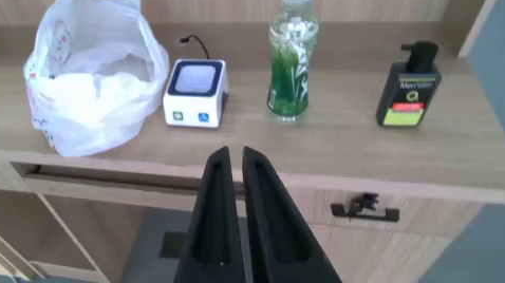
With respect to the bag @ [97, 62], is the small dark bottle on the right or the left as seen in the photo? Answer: Right.
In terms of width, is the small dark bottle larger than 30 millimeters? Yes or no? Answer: Yes.
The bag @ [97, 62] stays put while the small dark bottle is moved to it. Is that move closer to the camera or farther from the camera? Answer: Farther.
